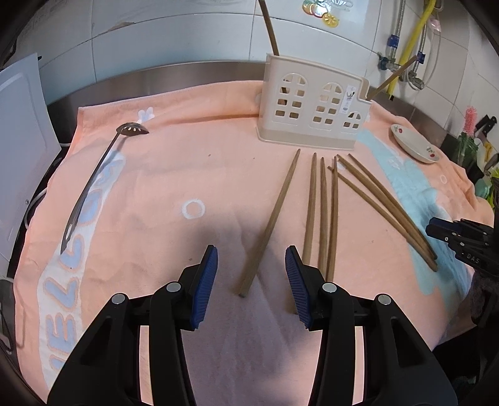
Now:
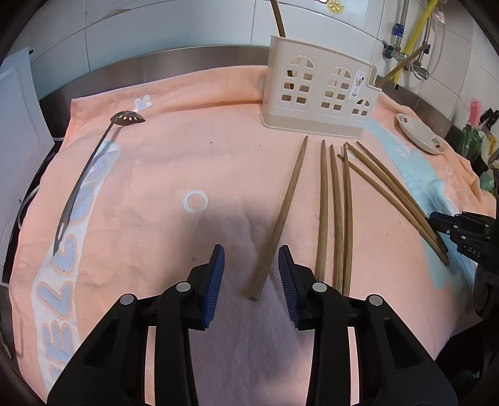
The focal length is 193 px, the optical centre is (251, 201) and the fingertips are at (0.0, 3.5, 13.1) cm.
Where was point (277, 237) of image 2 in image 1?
[265, 242]
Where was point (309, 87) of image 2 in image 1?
[302, 103]
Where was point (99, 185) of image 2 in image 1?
[106, 191]
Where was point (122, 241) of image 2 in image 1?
[126, 242]
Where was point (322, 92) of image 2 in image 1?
[313, 107]
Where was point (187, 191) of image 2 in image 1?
[186, 199]
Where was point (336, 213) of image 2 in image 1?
[323, 221]
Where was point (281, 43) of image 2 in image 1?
[275, 61]
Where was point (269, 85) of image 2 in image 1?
[264, 101]
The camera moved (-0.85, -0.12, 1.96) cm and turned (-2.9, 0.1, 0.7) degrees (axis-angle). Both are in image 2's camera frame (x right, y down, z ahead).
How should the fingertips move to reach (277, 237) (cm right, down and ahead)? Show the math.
In image 1: (265, 242)
Lens distortion: small
With the camera's turn undone = (265, 242) rotated by (2.9, -0.1, -0.7) degrees = (265, 232)
Parallax in x = 265 − 277 = -12 px
Pixels from centre = 265 − 251 = 14 px
Depth = (focal length × move right − pixels from centre × move ahead) ÷ parallax = (193 × (-0.85) − 14 × 1.96) ÷ (-12) = (-164.05 − 27.44) ÷ (-12) = -191.49 ÷ (-12) = 16.0 cm
Right of the camera = (x − centre x) × depth ÷ focal length = (277 − 251) × 16.0 ÷ 193 = 2.2 cm
Down from the camera = (y − centre y) × depth ÷ focal length = (237 − 201) × 16.0 ÷ 193 = 3.0 cm
From the fingertips = (right, down, depth) − fingertips = (2.2, 3.0, 16.0) − (0.0, 3.5, 13.1) = (2.2, -0.5, 2.9) cm
Is that point where the fingertips would close? no
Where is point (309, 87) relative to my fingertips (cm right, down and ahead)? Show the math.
In image 1: (302, 103)
Lens distortion: too large to triangulate
Depth ≈ 22.6 cm
Right of the camera ≈ 8.2 cm
Down from the camera ≈ -16.0 cm
From the fingertips = (right, down, depth) − fingertips = (8.2, -16.0, 22.6) − (0.0, 3.5, 13.1) = (8.2, -19.5, 9.5) cm
Is that point where the fingertips would close? no
